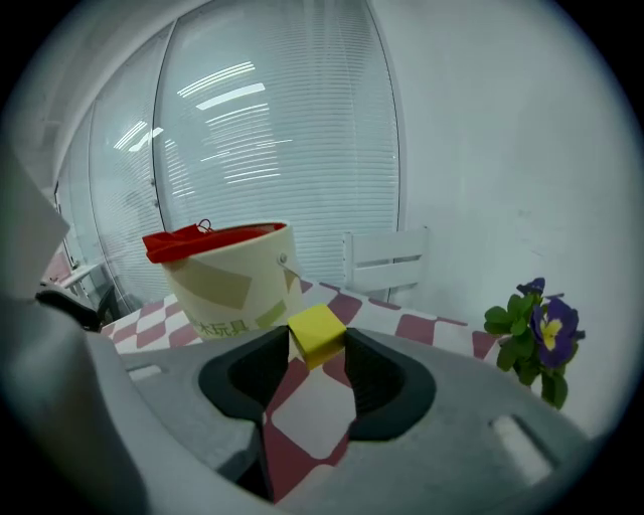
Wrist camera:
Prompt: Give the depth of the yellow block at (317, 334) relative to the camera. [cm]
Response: 10.3cm

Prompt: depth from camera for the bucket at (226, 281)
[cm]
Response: 12.1cm

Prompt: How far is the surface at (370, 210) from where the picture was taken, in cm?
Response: 56.4cm

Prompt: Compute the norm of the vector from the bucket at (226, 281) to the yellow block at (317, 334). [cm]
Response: 8.9cm

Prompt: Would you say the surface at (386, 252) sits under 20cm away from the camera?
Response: no

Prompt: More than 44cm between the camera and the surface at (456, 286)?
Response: yes

